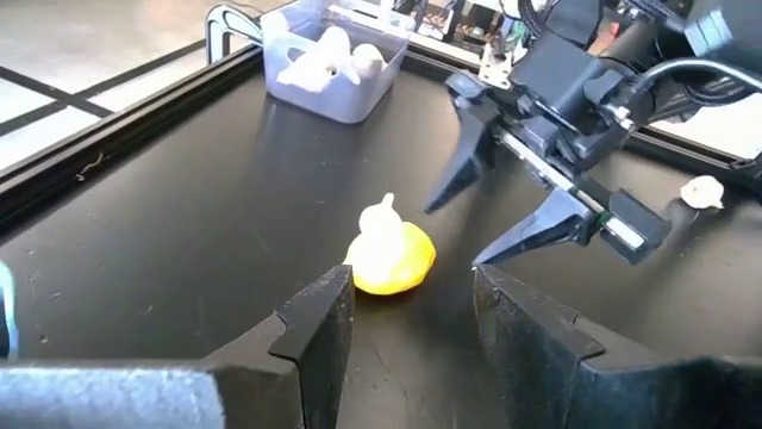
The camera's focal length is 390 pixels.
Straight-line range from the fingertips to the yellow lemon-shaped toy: 15 cm.
